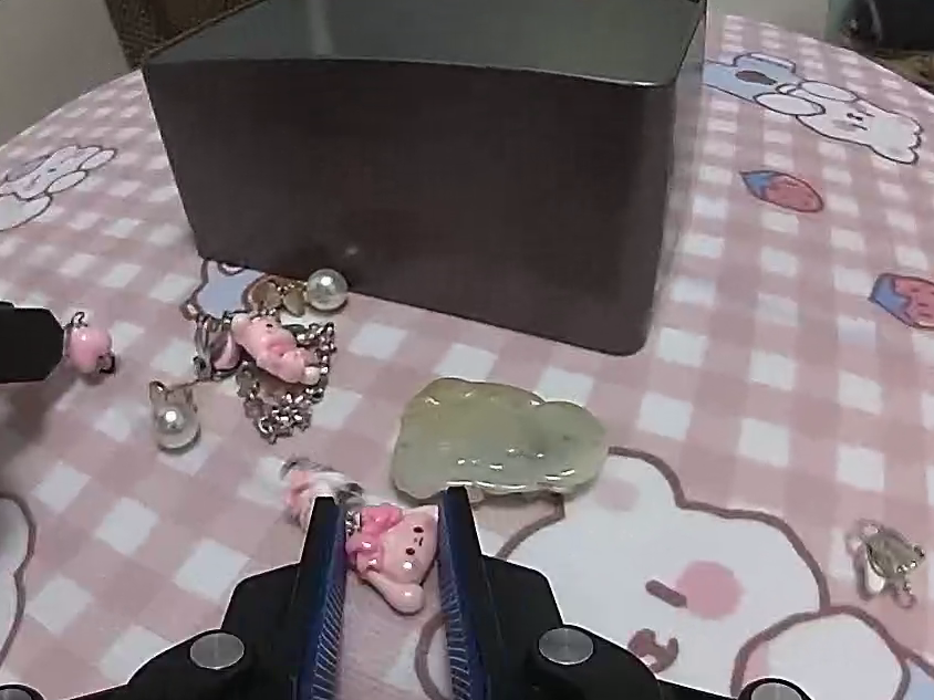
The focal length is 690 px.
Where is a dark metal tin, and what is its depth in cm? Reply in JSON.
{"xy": [432, 154], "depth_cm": 15.0}
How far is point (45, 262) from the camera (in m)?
0.23
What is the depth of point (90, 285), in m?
0.22
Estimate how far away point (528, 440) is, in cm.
13.4
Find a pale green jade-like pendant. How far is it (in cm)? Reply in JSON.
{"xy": [498, 447], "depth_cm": 13.5}
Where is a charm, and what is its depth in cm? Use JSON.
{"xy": [89, 347], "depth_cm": 17.3}
